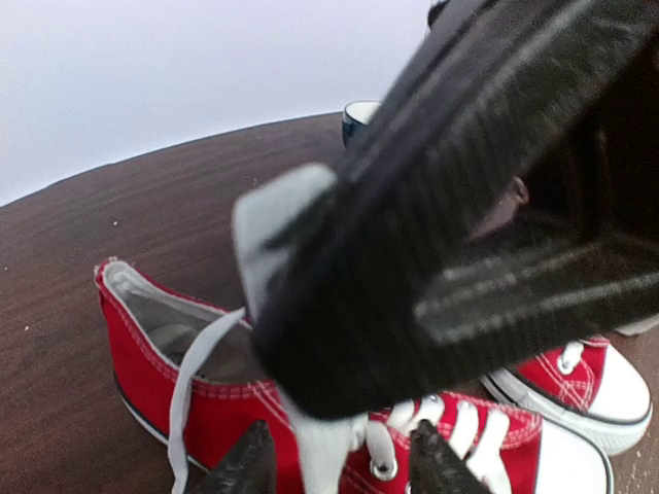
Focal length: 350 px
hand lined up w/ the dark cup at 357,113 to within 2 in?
Nope
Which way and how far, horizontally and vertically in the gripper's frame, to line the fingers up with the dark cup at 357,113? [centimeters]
right: 1.7 / up: 8.2
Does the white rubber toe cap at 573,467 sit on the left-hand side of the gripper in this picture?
Nope
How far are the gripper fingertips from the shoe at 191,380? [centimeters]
5.2
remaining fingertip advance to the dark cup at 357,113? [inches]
13.3
